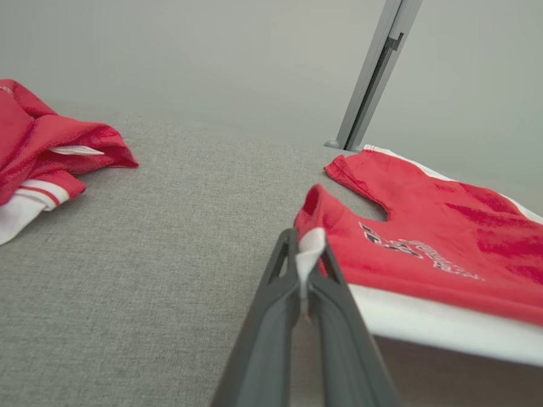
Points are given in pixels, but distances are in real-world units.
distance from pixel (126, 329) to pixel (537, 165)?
Close to 1064 mm.
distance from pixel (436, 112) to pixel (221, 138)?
Close to 584 mm.
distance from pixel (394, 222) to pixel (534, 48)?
Close to 690 mm.
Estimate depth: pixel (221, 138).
About 374 mm from the camera.
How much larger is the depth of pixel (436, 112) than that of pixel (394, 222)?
It's 433 mm deeper.
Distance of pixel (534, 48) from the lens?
That's 604 mm.
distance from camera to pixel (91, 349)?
I'd estimate 156 mm.
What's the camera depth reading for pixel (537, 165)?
Somewhere near 779 mm.
